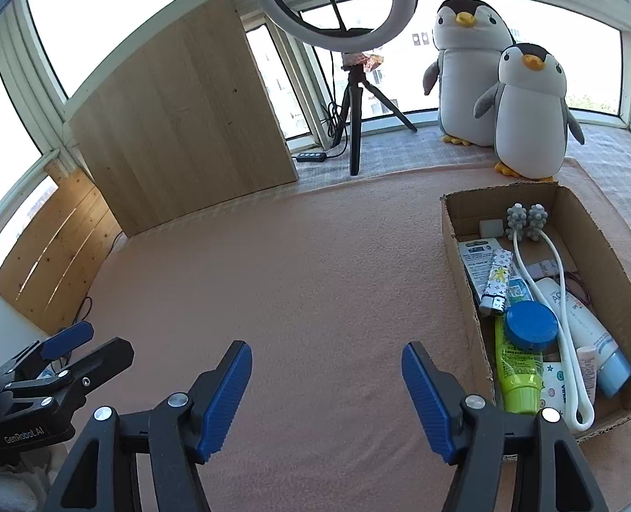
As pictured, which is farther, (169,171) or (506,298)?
(169,171)

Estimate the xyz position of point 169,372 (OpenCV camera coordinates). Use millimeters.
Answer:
(-203, 157, 320)

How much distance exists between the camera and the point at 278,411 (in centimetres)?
24.4

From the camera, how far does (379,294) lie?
297mm

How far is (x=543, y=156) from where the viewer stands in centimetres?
27.8

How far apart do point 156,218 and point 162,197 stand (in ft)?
0.25

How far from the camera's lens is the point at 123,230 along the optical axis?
676 mm

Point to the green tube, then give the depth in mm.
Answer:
(518, 366), 151 mm

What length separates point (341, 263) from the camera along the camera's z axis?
13.62 inches

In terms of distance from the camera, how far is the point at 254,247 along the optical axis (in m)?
0.43

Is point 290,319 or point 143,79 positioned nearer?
point 290,319

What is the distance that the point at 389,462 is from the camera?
179 millimetres

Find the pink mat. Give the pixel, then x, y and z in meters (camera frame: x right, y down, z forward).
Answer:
(301, 275), at (-0.018, 0.025, 0.354)

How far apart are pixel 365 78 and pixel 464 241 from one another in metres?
0.33

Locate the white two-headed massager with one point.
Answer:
(565, 325)

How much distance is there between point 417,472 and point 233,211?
51.9 cm

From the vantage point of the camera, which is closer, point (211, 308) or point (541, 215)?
point (541, 215)

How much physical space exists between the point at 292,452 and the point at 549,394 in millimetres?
229

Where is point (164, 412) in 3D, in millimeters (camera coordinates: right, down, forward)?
(-45, 45, 63)

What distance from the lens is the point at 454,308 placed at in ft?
0.83
